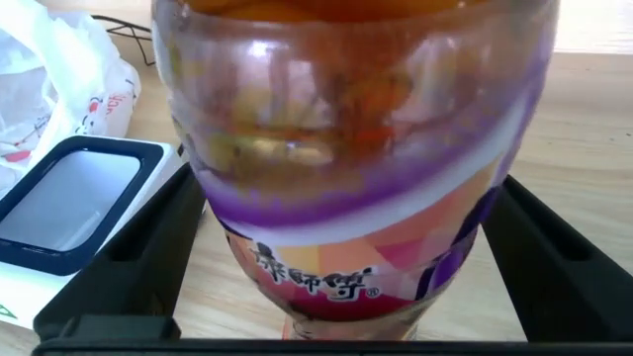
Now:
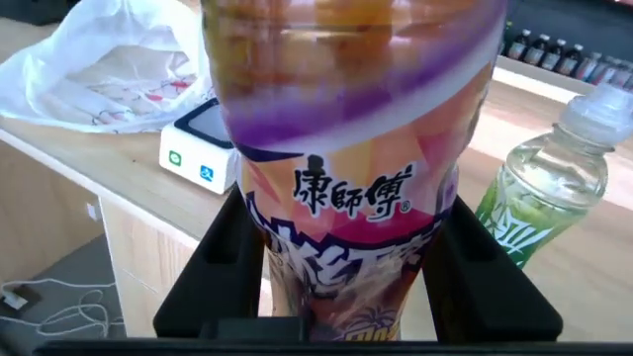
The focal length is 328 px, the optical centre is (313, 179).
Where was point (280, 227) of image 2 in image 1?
on the gripper
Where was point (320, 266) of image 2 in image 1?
moved
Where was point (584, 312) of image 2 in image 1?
out of view
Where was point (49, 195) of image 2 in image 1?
hidden
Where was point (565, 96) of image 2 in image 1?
out of view
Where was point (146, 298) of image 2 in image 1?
out of view
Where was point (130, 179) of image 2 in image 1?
out of view
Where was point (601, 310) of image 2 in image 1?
out of view
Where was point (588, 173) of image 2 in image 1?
out of view
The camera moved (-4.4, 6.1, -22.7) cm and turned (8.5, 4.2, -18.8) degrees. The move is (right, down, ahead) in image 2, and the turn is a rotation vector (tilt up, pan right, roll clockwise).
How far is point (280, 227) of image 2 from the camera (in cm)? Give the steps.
In image 1: it moves with the camera, so can't triangulate
Depth by eye ≈ 8.1 cm
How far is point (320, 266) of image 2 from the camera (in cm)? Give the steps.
In image 1: it moved, so can't triangulate
Depth by eye ≈ 8.4 cm
